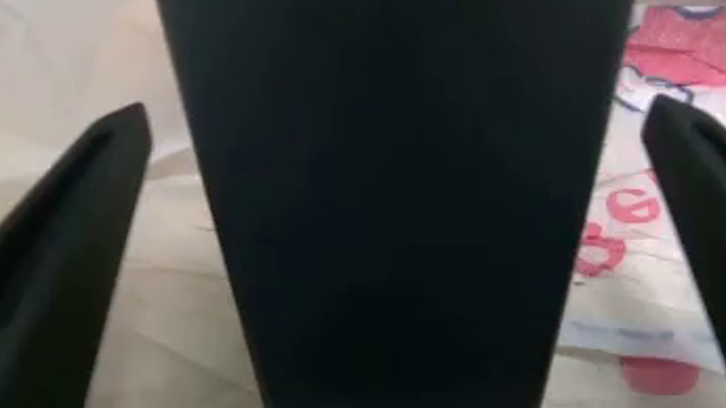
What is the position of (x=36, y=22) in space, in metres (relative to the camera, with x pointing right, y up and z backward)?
(-0.070, 0.039, -0.144)

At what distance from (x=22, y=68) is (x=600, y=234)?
12.9cm

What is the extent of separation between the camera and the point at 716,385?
127 mm

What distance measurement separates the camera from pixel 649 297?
5.53 inches

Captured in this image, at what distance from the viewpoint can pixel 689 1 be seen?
0.198 metres

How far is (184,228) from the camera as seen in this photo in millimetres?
155

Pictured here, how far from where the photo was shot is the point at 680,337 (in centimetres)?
13.3

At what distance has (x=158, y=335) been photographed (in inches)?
5.42

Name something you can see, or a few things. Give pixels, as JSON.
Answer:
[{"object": "dark bottle", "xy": [396, 89]}]

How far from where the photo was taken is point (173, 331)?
0.137 metres

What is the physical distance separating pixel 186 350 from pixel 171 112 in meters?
0.063

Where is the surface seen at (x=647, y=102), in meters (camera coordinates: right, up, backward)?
(0.075, 0.027, -0.181)

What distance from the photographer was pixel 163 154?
16.4 centimetres
